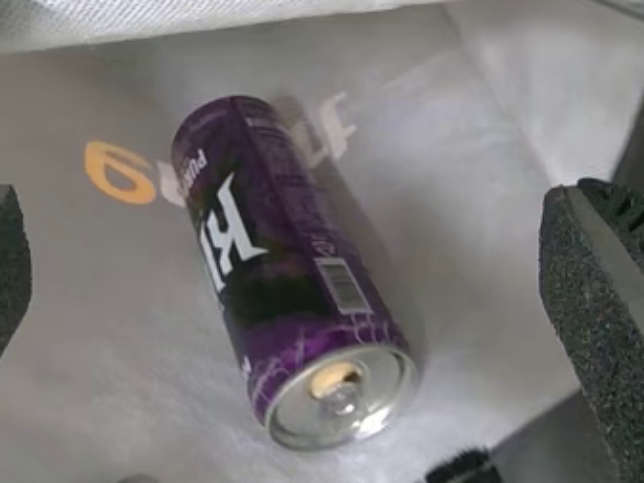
Check whether the width of the purple can near (292,271) is under 4 in. -> Yes.
